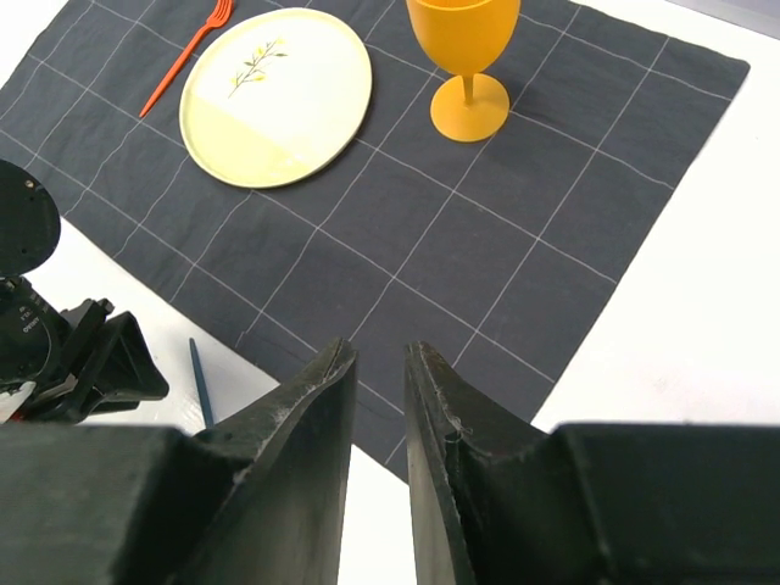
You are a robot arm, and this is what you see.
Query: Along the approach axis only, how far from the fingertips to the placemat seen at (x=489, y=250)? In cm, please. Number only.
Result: 21.5
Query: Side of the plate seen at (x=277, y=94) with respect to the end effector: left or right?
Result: left
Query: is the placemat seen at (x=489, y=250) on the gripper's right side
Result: yes
